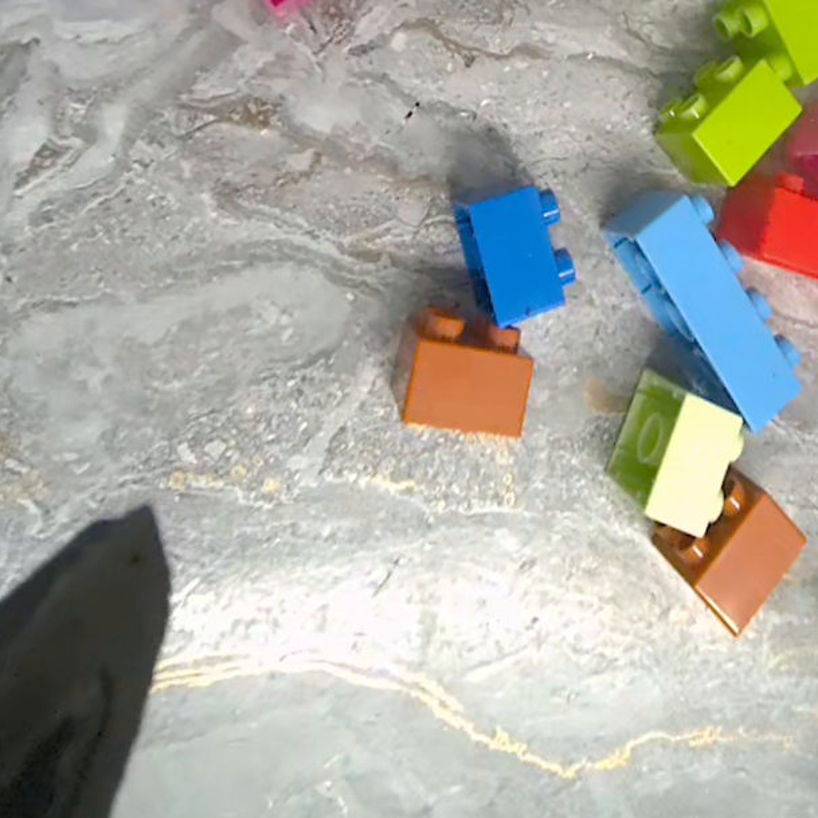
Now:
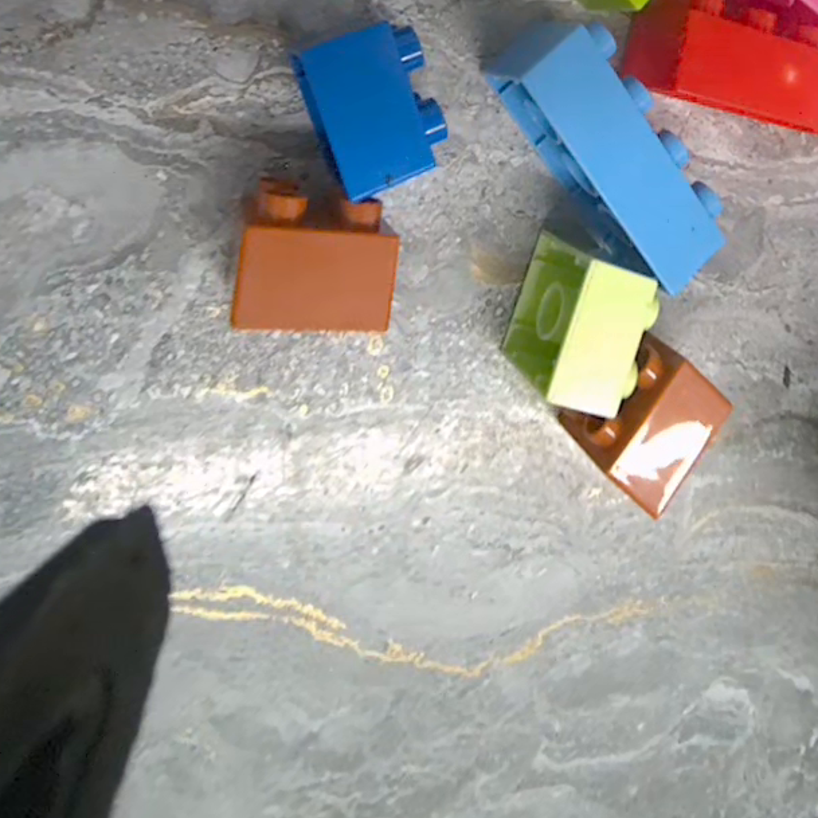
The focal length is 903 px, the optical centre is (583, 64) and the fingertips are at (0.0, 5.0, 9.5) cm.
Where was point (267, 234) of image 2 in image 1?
[432, 347]
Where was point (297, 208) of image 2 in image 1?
[456, 329]
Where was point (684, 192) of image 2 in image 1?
[768, 343]
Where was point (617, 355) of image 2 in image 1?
[705, 481]
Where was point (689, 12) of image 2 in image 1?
[775, 189]
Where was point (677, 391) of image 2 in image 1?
[758, 523]
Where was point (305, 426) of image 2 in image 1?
[442, 519]
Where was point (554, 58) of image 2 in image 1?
[662, 221]
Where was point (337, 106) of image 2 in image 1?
[490, 249]
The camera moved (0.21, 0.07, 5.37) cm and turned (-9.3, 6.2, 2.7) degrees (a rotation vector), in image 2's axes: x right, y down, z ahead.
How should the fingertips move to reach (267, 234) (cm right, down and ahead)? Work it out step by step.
Match in image 1: (432, 347)
Lens distortion: small
Corrected for the turn = (432, 347) rotated by (9.3, -6.2, -2.7) degrees = (347, 206)
Disparity in x = 347 - 267 = 80 px
Pixels from centre = 347 - 583 = -236 px
Depth = (focal length * move right - pixels from centre * move ahead) / disparity = (903 * 0.21 - (-236) * 5.37) / 80 = (189.63 - (-1267.32)) / 80 = 1456.95 / 80 = 18.2 cm
Right of the camera ≈ -6.4 cm
Down from the camera ≈ 3.2 cm
From the fingertips = (right, down, depth) - fingertips = (-6.4, 3.2, 18.2) - (0.0, 5.0, 9.5) = (-6.4, -1.8, 8.7) cm
Between the fingers? no
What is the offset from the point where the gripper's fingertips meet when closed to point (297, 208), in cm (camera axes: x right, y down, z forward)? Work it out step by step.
Match in image 1: (456, 329)
Lens distortion: small
Corrected for the turn = (456, 329) rotated by (9.3, -6.2, -2.7) degrees = (370, 187)
Disparity in x = 370 - 297 = 73 px
Pixels from centre = 370 - 583 = -213 px
Depth = (focal length * move right - pixels from centre * move ahead) / disparity = (903 * 0.21 - (-213) * 5.37) / 73 = (189.63 - (-1143.81)) / 73 = 1333.44 / 73 = 18.3 cm
Right of the camera ≈ -5.8 cm
Down from the camera ≈ 2.7 cm
From the fingertips = (right, down, depth) - fingertips = (-5.8, 2.7, 18.3) - (0.0, 5.0, 9.5) = (-5.8, -2.3, 8.8) cm
Between the fingers? no
